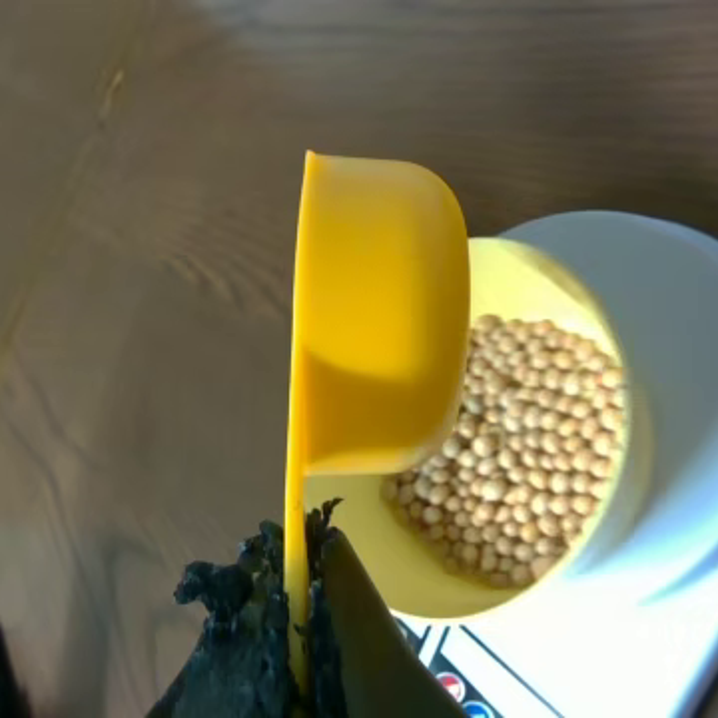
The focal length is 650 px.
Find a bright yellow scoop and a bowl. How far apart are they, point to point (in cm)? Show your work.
Bright yellow scoop: pixel (383, 250), depth ≈ 10.4 cm
Bowl: pixel (525, 288), depth ≈ 21.1 cm
Gap across the image ≈ 6.4 cm
Depth gap = 21.1 − 10.4 = 10.7 cm
Total distance = √(gap across the image² + depth gap²) = √(6.4² + 10.7²) = 12.5 cm
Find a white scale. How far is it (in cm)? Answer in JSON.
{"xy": [609, 649], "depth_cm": 19.6}
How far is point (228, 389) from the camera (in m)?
0.443
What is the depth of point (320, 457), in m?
0.099
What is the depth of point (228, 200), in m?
0.527
